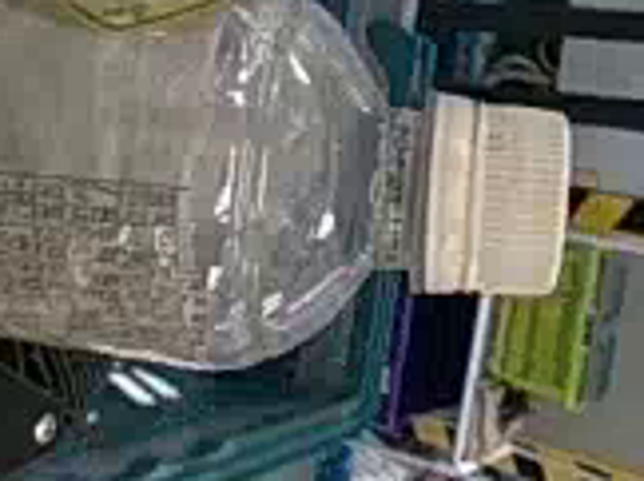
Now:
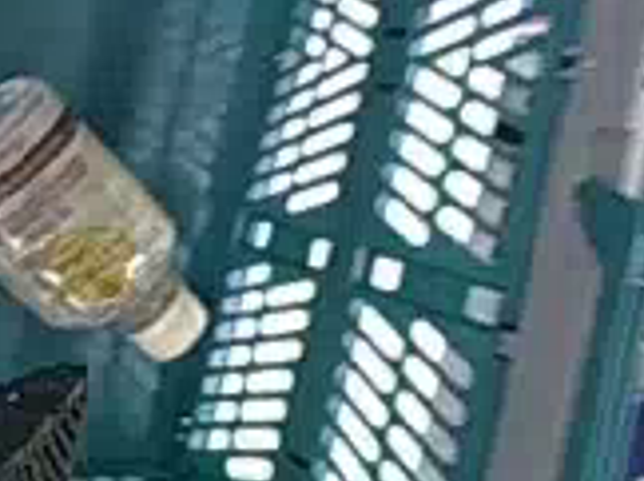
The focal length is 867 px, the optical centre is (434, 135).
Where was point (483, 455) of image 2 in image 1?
hidden
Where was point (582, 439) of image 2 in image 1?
hidden
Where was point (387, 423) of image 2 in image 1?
hidden
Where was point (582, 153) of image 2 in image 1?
[366, 3]
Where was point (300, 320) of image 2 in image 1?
hidden
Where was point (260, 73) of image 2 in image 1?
out of view
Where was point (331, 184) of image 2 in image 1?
hidden
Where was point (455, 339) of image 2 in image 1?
hidden
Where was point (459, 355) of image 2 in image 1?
hidden
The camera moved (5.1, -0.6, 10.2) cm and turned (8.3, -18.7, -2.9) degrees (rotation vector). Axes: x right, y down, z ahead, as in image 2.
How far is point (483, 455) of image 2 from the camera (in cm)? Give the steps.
Match in image 1: hidden, so can't triangulate
Depth ≈ 28.2 cm
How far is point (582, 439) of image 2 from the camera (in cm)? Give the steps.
Match in image 1: hidden, so can't triangulate
Depth ≈ 25.5 cm
